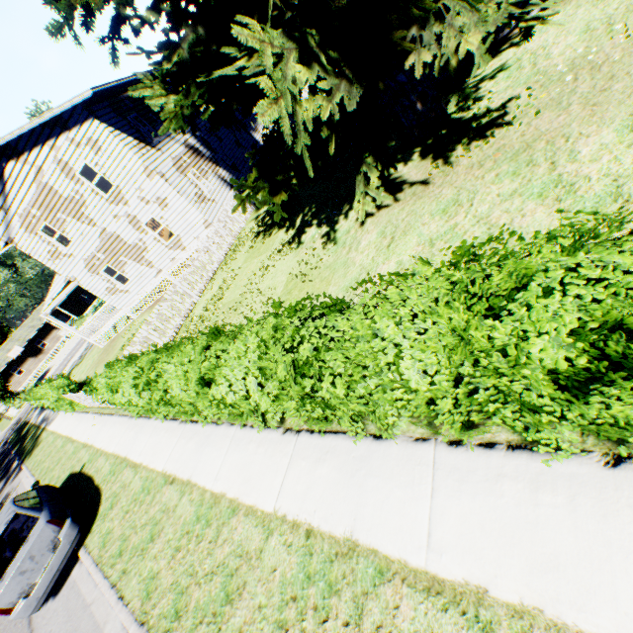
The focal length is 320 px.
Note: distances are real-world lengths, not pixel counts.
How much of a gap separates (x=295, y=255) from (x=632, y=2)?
861 centimetres

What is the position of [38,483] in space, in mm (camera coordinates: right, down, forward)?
(-8151, 4879, 9266)

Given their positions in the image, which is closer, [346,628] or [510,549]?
[510,549]

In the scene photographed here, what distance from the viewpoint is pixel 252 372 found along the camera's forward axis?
393 centimetres

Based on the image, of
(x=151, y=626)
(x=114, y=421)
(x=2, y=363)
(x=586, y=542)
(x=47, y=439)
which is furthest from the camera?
(x=2, y=363)

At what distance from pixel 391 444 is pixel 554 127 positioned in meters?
5.92

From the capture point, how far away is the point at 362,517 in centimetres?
353

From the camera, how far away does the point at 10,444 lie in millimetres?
25969

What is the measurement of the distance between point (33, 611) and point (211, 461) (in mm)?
5212

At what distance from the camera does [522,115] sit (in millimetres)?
6184

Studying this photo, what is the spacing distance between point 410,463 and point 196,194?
17760 millimetres

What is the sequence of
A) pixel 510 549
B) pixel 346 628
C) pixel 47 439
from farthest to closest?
pixel 47 439
pixel 346 628
pixel 510 549

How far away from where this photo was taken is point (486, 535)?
2.74 meters

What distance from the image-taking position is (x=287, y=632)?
3336 millimetres

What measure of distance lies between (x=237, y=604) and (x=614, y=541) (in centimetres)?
401

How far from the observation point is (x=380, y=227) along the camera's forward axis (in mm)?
7250

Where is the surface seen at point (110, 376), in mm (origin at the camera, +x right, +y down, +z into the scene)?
(-5543, 1609, 8508)

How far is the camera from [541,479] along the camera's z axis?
272 centimetres

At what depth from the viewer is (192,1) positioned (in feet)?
16.6

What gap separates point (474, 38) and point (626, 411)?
217 inches

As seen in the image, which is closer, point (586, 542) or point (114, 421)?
point (586, 542)

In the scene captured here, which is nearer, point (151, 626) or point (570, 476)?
point (570, 476)

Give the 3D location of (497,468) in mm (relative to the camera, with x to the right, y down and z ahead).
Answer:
(1698, 1428, 2977)
